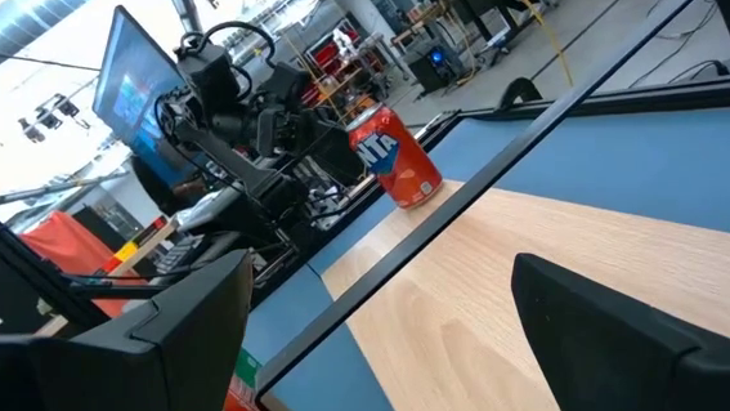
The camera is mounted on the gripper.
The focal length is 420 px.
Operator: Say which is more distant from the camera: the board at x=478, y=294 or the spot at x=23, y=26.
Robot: spot at x=23, y=26
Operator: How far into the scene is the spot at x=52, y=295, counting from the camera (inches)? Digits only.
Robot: 24.9
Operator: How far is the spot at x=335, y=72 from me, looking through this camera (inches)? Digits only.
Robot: 173.4
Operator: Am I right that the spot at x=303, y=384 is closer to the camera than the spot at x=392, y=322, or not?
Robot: no
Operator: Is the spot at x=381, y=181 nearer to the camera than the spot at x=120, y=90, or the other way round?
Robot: spot at x=381, y=181
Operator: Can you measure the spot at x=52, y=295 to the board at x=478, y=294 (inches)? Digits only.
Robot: 26.4
